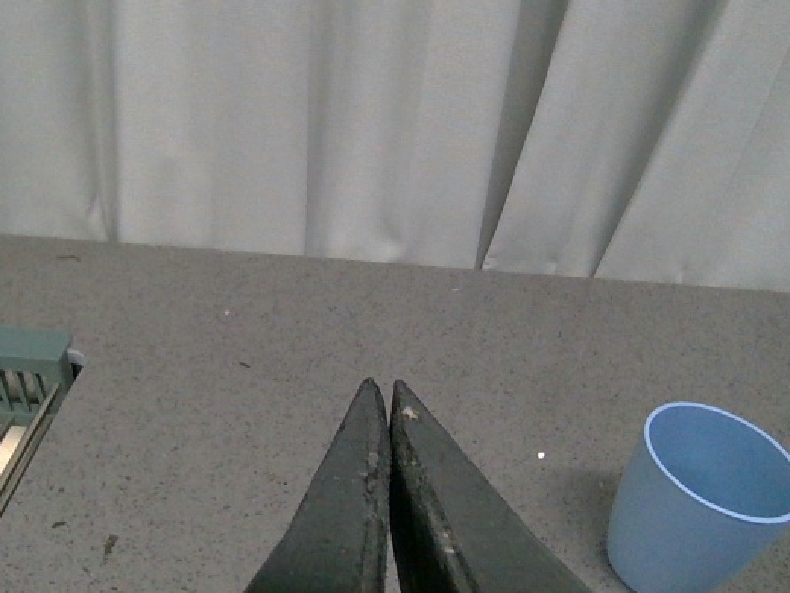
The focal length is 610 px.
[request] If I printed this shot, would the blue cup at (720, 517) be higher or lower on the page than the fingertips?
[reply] lower
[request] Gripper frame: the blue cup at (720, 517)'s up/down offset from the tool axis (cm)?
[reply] 18.0 centimeters down
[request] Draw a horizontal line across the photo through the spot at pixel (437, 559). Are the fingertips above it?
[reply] yes
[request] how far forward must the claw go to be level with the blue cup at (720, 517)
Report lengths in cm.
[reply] 12.1 centimeters
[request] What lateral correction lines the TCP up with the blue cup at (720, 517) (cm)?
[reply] 18.9 centimeters to the right
